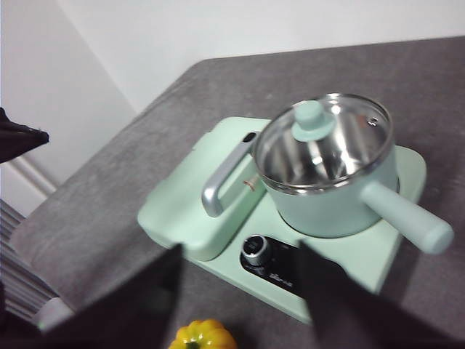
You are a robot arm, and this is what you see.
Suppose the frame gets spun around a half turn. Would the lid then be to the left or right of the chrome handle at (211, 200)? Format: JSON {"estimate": "left"}
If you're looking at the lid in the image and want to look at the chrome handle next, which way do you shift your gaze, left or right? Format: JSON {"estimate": "left"}
